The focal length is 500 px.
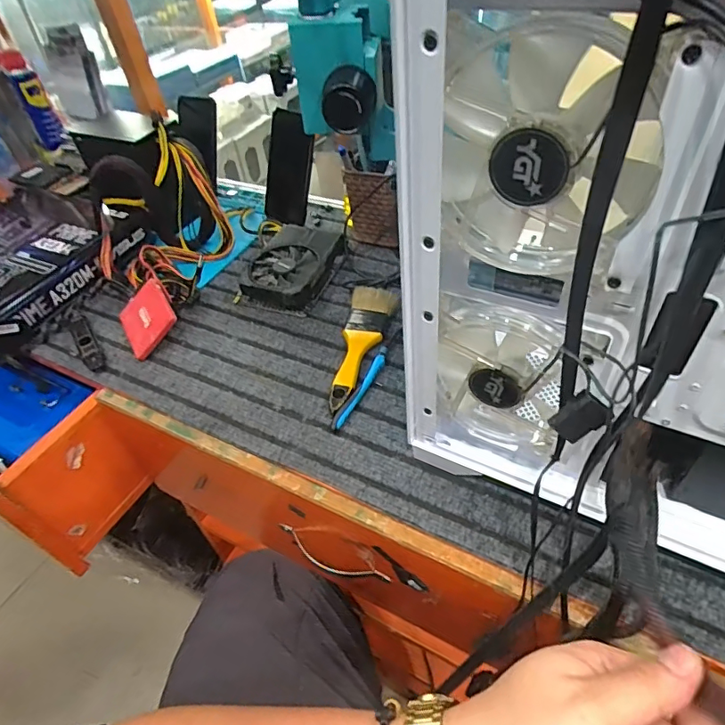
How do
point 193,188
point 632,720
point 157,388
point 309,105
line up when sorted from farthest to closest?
point 193,188 → point 157,388 → point 309,105 → point 632,720

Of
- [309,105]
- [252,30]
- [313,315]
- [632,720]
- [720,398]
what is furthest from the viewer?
[252,30]

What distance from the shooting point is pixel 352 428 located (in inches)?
19.91

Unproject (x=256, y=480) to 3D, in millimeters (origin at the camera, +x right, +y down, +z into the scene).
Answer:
(-184, 204, 857)

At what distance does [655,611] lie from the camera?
279 millimetres

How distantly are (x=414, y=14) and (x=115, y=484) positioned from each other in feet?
2.140

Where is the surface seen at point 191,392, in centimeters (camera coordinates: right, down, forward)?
(-19.5, 3.4, 56.6)

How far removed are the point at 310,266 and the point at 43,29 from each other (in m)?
0.702

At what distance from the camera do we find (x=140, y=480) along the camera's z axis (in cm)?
70.4

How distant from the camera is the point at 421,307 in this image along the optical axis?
0.341 metres

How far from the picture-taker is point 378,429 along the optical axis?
1.654 ft

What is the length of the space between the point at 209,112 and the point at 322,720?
0.818 metres

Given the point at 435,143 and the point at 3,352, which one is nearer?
the point at 435,143

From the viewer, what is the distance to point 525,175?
247mm

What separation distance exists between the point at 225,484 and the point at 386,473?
45.2 cm

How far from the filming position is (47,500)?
0.587 m

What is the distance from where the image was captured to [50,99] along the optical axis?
946mm

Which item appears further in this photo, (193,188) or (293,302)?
(193,188)

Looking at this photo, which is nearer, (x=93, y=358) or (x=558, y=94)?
(x=558, y=94)

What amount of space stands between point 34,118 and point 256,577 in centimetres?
101.5

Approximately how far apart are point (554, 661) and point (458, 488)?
189 millimetres

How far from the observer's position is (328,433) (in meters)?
0.505

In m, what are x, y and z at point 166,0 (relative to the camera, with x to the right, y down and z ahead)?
(-0.648, -1.199, 1.645)
